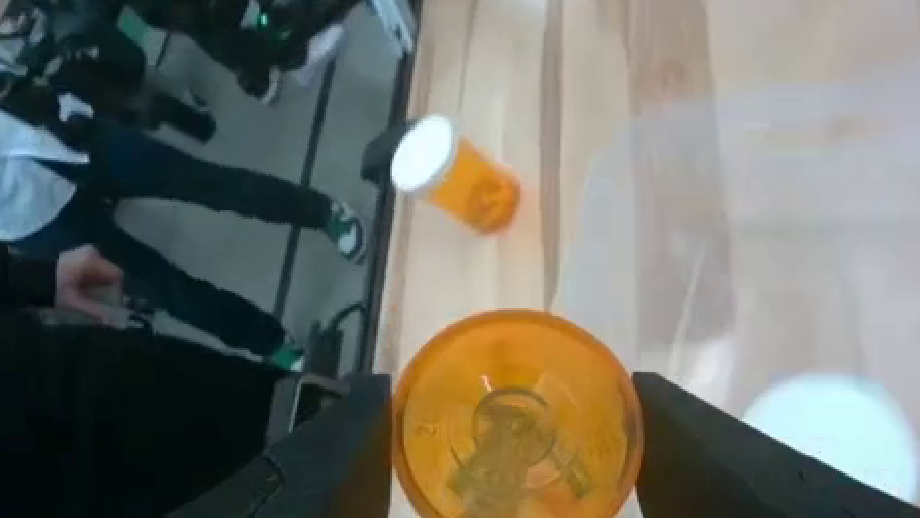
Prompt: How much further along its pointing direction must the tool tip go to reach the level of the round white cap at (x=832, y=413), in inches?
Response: 2.1 in

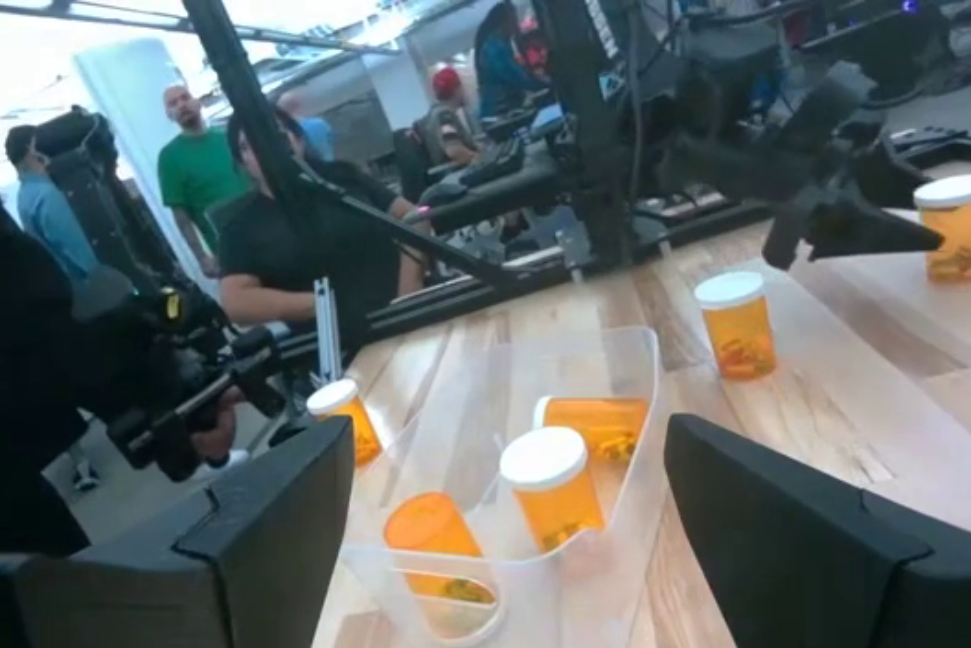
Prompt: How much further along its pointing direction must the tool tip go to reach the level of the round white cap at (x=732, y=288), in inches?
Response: 11.7 in

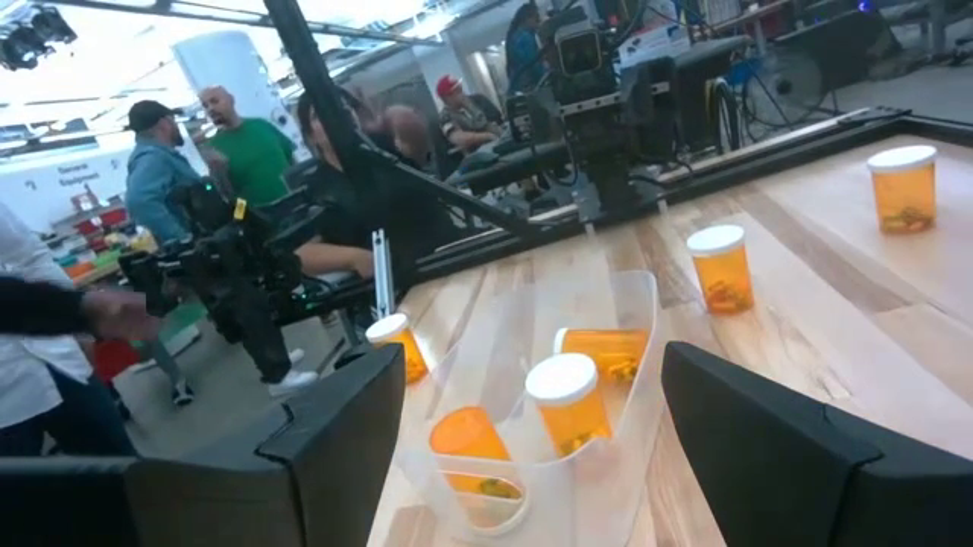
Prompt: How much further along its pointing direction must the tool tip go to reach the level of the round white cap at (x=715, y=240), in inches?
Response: 11.6 in

